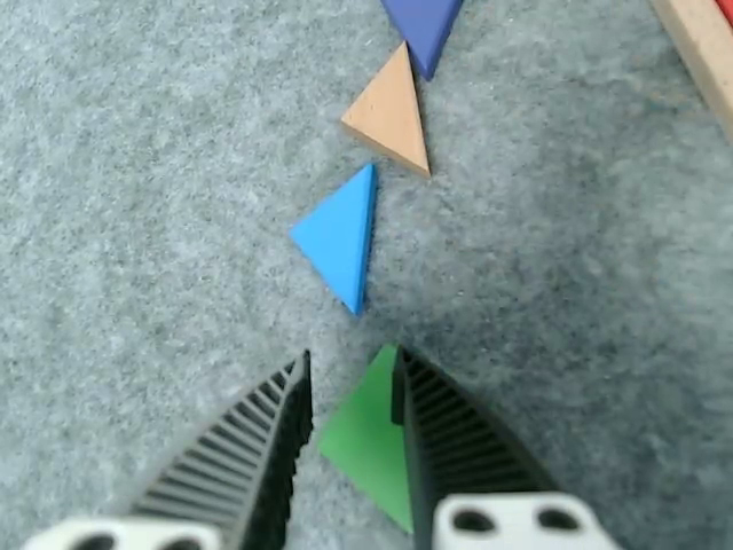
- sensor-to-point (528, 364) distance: 5.0in
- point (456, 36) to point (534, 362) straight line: 3.8in
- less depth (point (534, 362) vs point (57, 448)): point (534, 362)
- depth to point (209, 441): 3.7in
